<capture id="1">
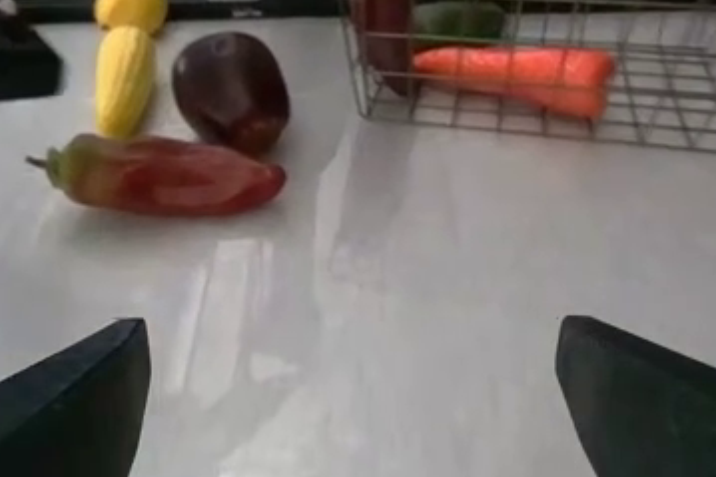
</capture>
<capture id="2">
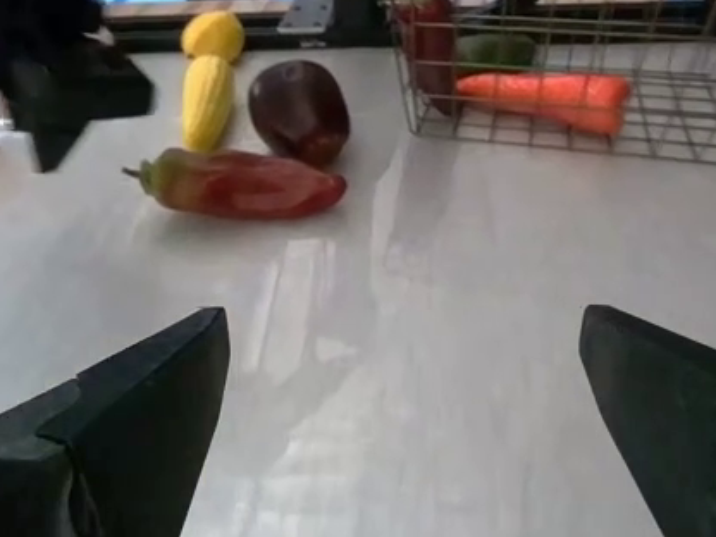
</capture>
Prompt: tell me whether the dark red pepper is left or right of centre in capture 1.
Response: Left.

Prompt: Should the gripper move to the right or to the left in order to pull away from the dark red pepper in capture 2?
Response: Right.

